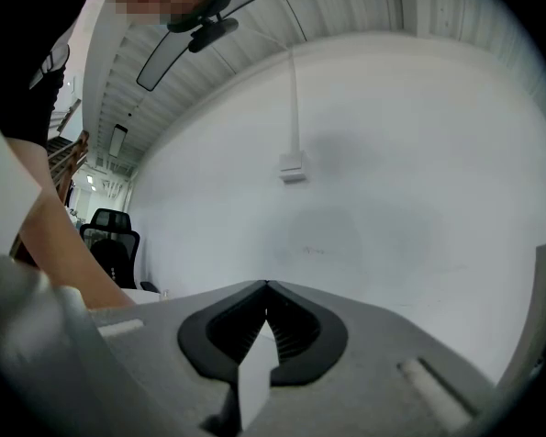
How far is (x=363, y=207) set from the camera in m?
0.335

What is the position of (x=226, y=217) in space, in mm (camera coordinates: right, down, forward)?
(-195, -5, 552)

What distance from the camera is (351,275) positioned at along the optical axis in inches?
12.63

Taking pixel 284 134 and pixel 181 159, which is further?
pixel 181 159

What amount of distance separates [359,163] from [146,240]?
1623mm

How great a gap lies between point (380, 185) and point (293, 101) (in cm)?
52.4

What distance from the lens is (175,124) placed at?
128.7 centimetres

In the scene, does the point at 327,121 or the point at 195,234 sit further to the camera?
the point at 195,234

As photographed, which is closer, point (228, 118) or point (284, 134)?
point (284, 134)

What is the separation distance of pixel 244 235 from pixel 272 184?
0.696 ft

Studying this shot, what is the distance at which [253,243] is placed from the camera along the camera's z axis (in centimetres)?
47.1

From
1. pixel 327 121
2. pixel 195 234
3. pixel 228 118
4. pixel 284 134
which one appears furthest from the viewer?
pixel 228 118

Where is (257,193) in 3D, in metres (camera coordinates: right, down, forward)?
(-0.058, -0.094, 0.501)

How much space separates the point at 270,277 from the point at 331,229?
0.241 meters

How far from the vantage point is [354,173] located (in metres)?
0.358

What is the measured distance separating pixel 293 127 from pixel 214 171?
44.0cm

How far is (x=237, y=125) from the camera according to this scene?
650 mm

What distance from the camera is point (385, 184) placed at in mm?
314

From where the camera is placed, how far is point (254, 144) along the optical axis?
55.7cm

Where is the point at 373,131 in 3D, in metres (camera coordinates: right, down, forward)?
(0.330, -0.275, 0.341)

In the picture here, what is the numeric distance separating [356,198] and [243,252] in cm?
40.4

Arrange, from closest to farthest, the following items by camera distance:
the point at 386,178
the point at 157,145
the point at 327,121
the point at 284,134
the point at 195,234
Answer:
the point at 386,178
the point at 327,121
the point at 284,134
the point at 195,234
the point at 157,145

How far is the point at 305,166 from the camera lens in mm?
408
